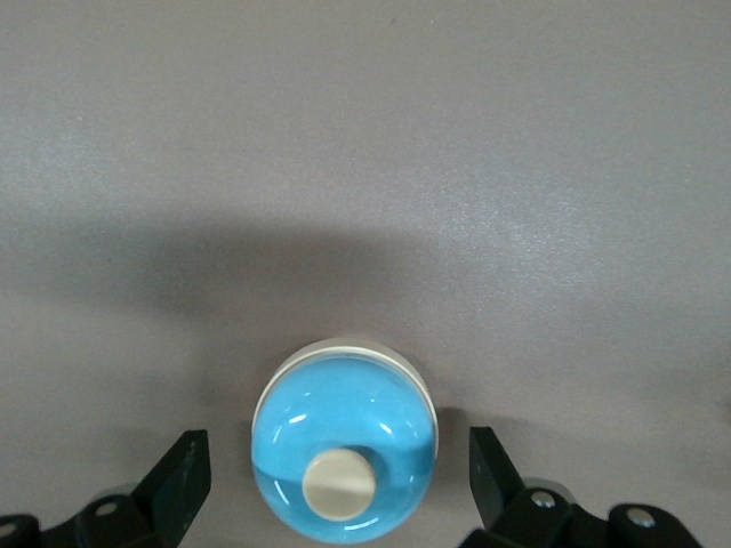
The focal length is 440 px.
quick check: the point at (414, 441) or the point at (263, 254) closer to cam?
the point at (414, 441)
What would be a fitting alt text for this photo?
A shiny blue dome with a cream knob sits between two black gripper fingers on a grey surface.
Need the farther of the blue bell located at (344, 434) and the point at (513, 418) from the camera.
the point at (513, 418)
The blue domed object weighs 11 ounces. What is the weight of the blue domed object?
The blue domed object weighs 11 ounces.
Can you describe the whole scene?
A glossy light blue, dome-shaped object with a cream rim and a round cream knob rests on a plain grey surface. Two black gripper fingers reach in from the bottom corners, one on either side of it. Soft shadows fall across the surface, and bright reflections show on the dome.
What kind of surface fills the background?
A plain, smooth grey surface
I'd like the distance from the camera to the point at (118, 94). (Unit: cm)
about 15.0 cm
